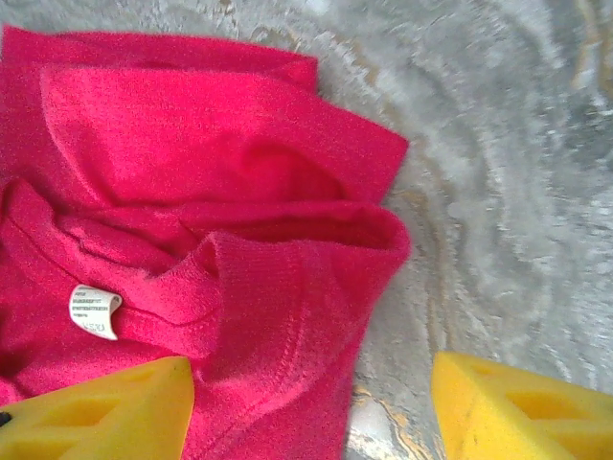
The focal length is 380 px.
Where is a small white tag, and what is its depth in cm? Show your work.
Pixel: (92, 306)
Endpoints: (89, 331), (101, 290)
Size in the image = sqrt((101 - 89)**2 + (331 - 290)**2) = 43 px
True size ~ 1.7 cm
Distance = focal length * true size / size in the image = 380 * 1.7 / 43 = 15.0 cm
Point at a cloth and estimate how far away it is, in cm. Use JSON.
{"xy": [182, 177], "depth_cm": 14.7}
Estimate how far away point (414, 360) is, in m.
0.143
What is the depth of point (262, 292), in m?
0.101
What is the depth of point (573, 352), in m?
0.128
